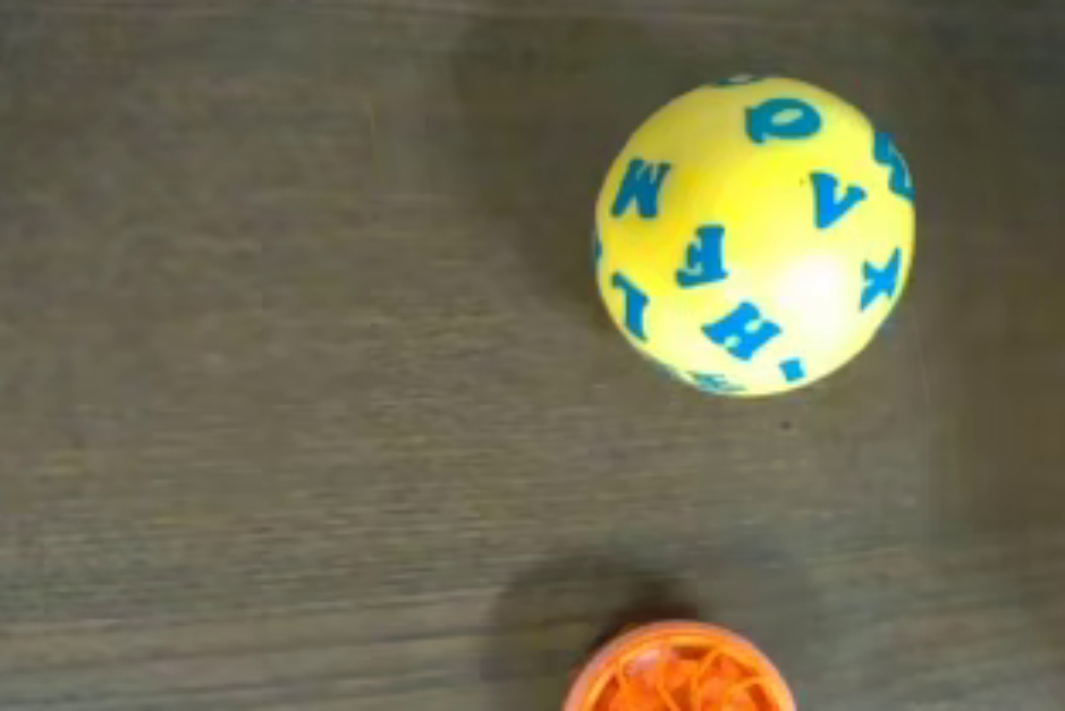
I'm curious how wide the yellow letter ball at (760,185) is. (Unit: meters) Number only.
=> 0.062
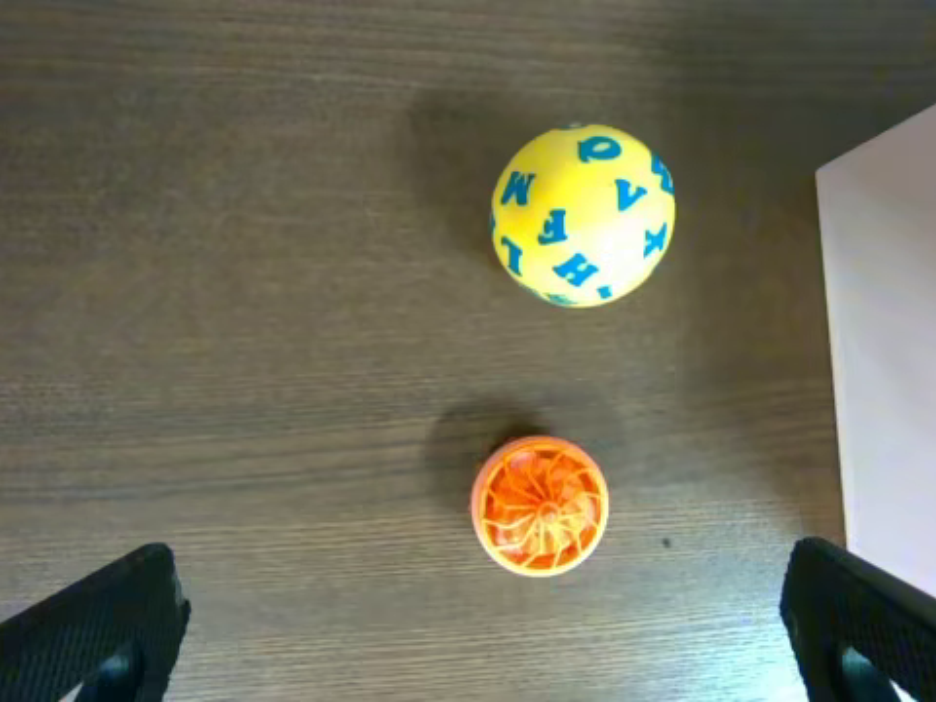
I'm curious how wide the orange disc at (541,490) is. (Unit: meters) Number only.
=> 0.050
